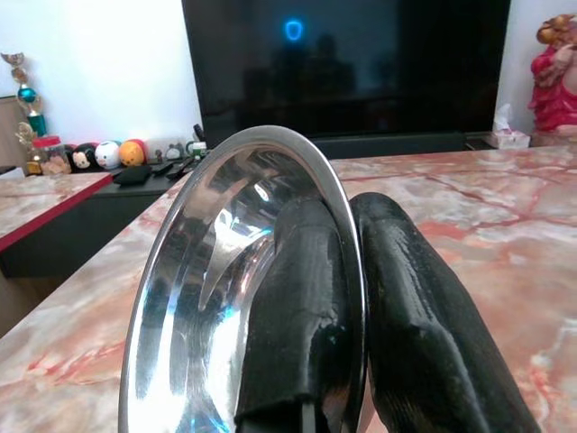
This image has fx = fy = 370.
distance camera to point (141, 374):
0.159 m
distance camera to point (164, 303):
0.175 m
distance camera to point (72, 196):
0.769 m
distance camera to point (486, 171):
0.639 m
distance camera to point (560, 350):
0.270 m
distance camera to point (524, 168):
0.635 m
